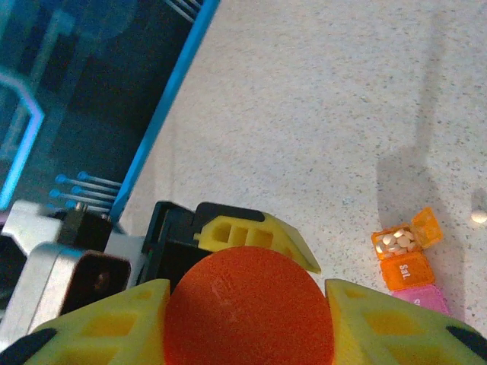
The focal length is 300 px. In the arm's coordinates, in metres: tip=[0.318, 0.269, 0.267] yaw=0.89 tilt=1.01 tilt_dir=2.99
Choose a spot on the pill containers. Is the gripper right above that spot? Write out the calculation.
Pill containers: pixel (409, 268)
Where the gripper would land: (249, 296)
Offset right in the picture ≈ 0.001 m
Offset up in the picture ≈ 0.023 m
Picture right, in the arm's axes = (cos(yaw), sin(yaw)) = (cos(0.89), sin(0.89)) = (0.629, 0.777)
Picture up, in the arm's axes = (-sin(yaw), cos(yaw)) = (-0.777, 0.629)
Move = offset right * picture right + offset up * picture up = 0.001 * (0.629, 0.777) + 0.023 * (-0.777, 0.629) = (-0.017, 0.015) m
Target = tip + move = (0.318, 0.269) + (-0.017, 0.015) = (0.301, 0.284) m
Length of the move = sqrt((-0.017)^2 + 0.015^2) = 0.023 m
Lined up (within 0.02 m)? 0.023 >= 0.02, so no
